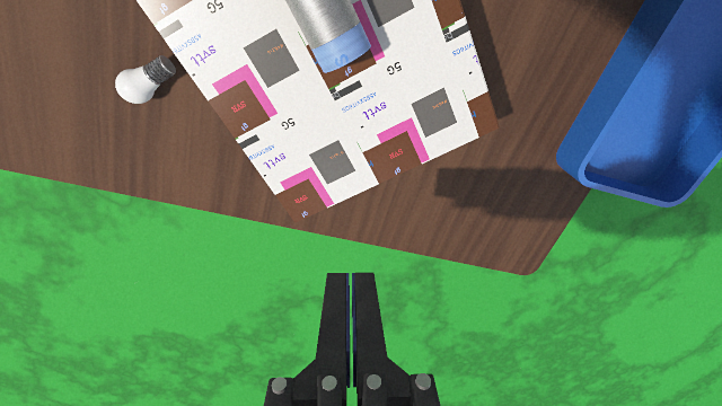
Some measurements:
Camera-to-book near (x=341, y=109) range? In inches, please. I'd say 8.0 inches.
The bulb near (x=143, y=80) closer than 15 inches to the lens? yep
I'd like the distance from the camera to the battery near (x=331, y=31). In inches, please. Roughly 6.3 inches.
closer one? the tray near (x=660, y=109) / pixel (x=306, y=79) Pixel (x=306, y=79) is the nearer one.
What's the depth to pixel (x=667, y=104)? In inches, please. 9.6 inches.
